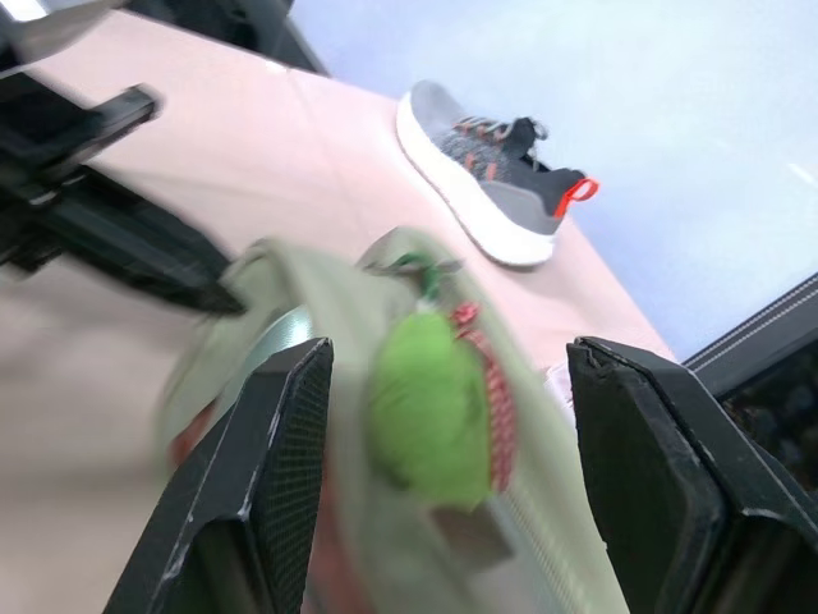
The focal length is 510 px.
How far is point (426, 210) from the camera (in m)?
0.505
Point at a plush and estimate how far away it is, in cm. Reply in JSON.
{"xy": [428, 402], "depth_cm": 13.1}
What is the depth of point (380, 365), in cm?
14.0
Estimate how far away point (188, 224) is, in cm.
18.9
